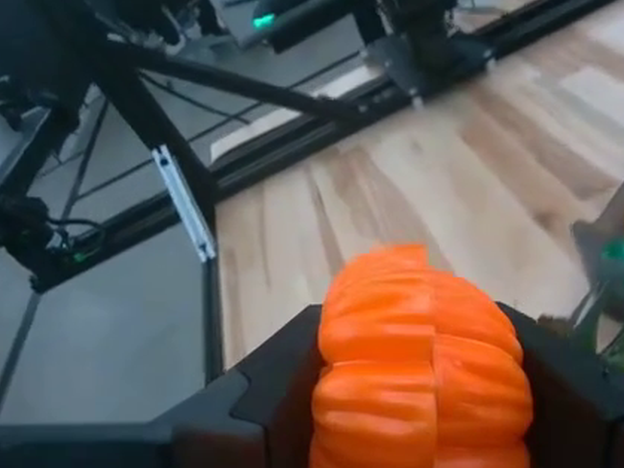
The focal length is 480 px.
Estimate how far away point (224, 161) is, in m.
0.700
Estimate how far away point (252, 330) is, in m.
0.477
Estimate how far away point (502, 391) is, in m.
0.070
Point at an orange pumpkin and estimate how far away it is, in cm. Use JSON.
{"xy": [422, 400], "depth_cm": 6.5}
